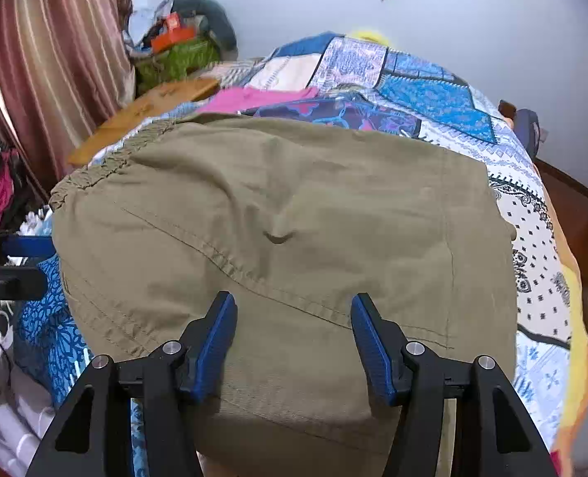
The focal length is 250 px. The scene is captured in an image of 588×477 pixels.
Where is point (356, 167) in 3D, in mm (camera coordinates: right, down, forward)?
(56, -63, 215)

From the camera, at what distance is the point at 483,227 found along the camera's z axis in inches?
7.01

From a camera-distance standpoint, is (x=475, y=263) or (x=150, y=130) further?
(x=150, y=130)

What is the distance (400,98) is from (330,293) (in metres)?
0.42

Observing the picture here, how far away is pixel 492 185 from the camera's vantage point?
251 mm

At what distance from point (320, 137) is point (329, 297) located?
17.3 cm

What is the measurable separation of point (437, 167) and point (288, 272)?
7.98 inches

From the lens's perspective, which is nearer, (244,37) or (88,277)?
(88,277)

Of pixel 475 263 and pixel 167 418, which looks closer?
pixel 167 418

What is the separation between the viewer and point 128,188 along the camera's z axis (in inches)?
6.10

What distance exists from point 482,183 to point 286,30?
5.238ft

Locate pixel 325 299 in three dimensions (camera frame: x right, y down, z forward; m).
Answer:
(0.016, 0.030, 0.123)

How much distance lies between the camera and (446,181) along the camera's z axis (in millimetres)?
215

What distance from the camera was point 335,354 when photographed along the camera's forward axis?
0.341 ft

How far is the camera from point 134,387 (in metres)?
0.06

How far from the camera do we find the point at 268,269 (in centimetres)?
13.1

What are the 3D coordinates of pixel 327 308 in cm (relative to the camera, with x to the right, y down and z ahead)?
(1.6, 3.4, 12.0)

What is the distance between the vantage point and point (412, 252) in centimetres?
15.0

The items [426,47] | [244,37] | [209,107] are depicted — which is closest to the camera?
[209,107]

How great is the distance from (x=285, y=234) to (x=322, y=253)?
2.2 cm

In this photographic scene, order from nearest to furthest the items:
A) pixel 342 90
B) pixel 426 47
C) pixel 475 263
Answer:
pixel 475 263
pixel 342 90
pixel 426 47

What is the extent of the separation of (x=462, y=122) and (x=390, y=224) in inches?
14.40

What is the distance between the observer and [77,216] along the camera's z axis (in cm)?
13.3
